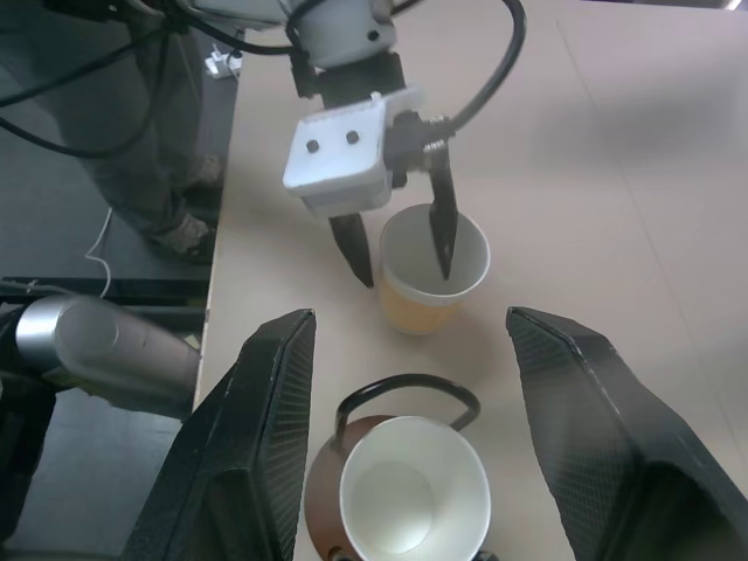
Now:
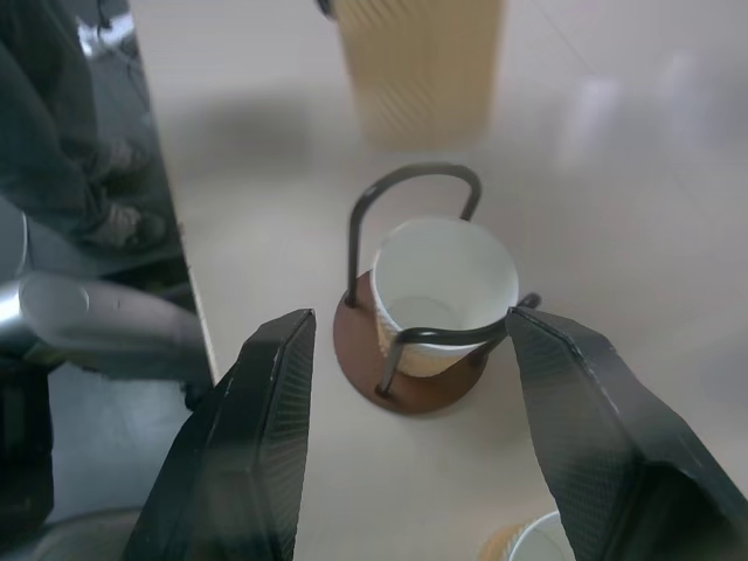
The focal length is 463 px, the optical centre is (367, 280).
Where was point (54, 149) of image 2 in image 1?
[150, 157]
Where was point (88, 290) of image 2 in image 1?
[120, 325]
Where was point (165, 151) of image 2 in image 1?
[223, 226]
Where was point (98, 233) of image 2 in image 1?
[166, 236]
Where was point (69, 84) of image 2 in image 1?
[182, 105]
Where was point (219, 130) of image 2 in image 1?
[278, 218]
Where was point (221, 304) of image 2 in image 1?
hidden
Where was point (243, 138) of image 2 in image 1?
[297, 233]
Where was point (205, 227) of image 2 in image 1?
[233, 313]
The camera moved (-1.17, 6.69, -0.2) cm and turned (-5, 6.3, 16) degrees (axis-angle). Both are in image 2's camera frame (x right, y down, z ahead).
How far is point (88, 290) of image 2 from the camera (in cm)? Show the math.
In image 1: (120, 325)
Lens distortion: small
With the camera's turn undone = (120, 325) rotated by (5, -6.3, -16) degrees = (72, 364)
Shift in y = 364 - 290 = 74 px
Pixels from centre = 364 - 280 = 84 px
Depth = (focal length · move down - pixels from centre · move ahead) / shift = (463 · 6.69 - 84 · (-0.2)) / 74 = (3097.47 - (-16.8)) / 74 = 3114.27 / 74 = 42.1 cm
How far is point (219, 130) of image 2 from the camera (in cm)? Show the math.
In image 1: (278, 218)
Lens distortion: small
With the camera's turn undone = (278, 218) rotated by (5, -6.3, -16) degrees = (203, 210)
Shift in y = 210 - 130 = 80 px
Pixels from centre = 210 - 280 = -70 px
Depth = (focal length · move down - pixels from centre · move ahead) / shift = (463 · 6.69 - (-70) · (-0.2)) / 80 = (3097.47 - 14) / 80 = 3083.47 / 80 = 38.5 cm
